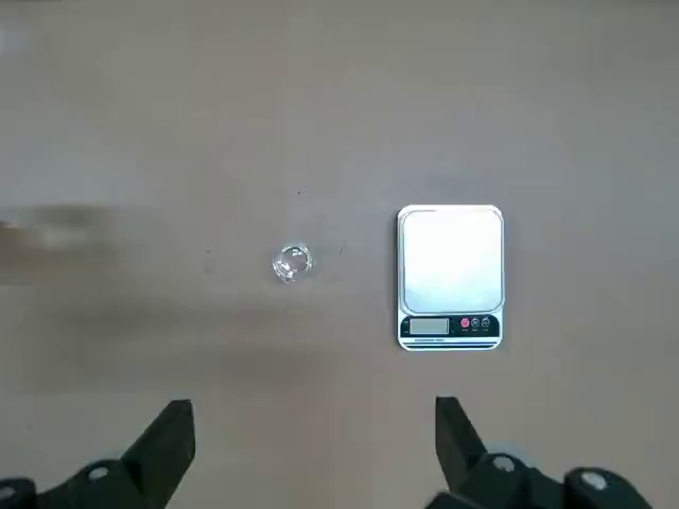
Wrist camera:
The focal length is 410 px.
Identify whether the scale at (450, 276) is left or right of the gripper in the image. Right.
Relative to the gripper, how far over to the left or right is the cup at (291, 263)? 2.5 inches left.
How far does the hand have to reach forward to get level with the scale at (450, 276)? Around 16.0 inches.
How far should the end effector advance along its axis to be level with the cup at (291, 263)? Around 17.1 inches.
